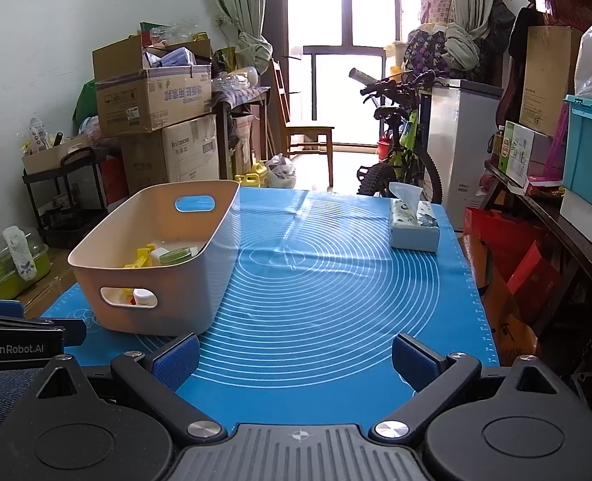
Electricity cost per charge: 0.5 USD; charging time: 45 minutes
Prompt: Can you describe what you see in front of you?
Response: I see a table covered with a blue mat marked with white rings, holding a beige bin and a tissue box, in a cluttered room with cardboard boxes, a wooden chair and a bicycle near a bright window.

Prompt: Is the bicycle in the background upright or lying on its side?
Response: Upright

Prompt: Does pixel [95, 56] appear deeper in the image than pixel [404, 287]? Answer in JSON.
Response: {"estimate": true}

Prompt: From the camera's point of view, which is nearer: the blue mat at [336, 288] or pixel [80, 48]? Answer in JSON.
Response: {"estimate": "blue mat at [336, 288]"}

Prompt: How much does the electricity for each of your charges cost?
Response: Each charge costs 0.5 USD in electricity.

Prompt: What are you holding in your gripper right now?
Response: Nothing

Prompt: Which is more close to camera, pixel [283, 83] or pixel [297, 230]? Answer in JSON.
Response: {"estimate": "pixel [297, 230]"}

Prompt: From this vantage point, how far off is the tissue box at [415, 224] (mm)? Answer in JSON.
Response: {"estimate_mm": 546}

